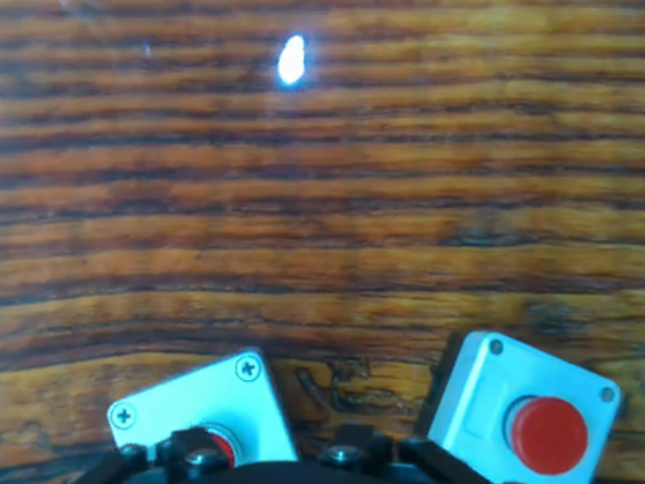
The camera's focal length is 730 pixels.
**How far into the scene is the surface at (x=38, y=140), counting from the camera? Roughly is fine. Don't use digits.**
forty-two centimetres

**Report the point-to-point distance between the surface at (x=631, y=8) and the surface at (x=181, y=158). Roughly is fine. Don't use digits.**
twenty-nine centimetres

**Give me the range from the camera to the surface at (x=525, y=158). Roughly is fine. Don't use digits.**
forty-four centimetres

